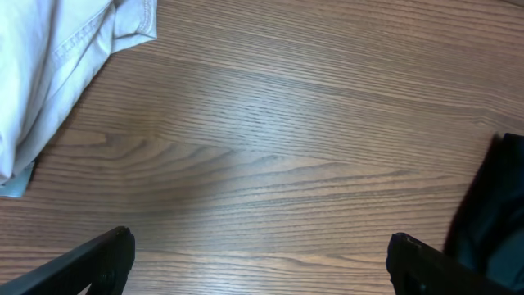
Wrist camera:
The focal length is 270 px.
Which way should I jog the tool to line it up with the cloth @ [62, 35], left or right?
left
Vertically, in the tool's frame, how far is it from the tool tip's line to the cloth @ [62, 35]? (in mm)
up by 61
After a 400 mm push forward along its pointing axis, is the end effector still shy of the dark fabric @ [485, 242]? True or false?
false
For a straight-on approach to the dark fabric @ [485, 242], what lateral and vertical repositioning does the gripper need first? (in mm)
right by 312 / down by 209
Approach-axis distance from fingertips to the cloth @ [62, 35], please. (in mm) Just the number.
151
